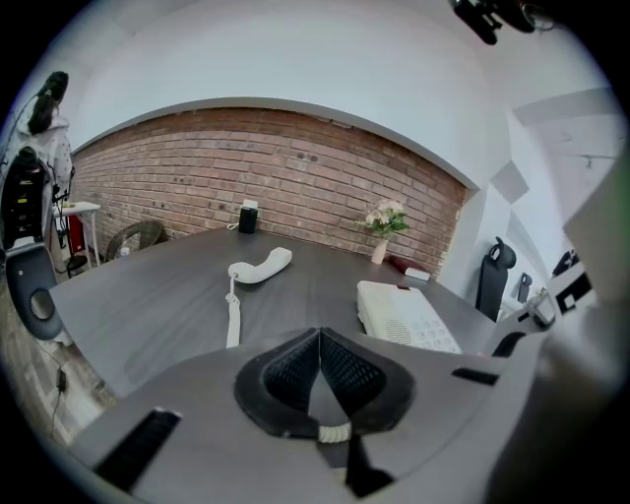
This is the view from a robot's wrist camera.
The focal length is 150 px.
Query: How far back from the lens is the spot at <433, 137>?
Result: Approx. 55.1 centimeters
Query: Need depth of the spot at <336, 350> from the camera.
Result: Approx. 8.3 centimeters
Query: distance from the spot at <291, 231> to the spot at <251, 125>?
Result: Approx. 65.5 centimeters
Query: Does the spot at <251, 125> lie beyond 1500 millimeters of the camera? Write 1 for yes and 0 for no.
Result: 0
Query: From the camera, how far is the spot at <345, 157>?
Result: Approx. 70.6 centimeters
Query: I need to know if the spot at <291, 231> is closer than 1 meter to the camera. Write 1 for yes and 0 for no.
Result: 1
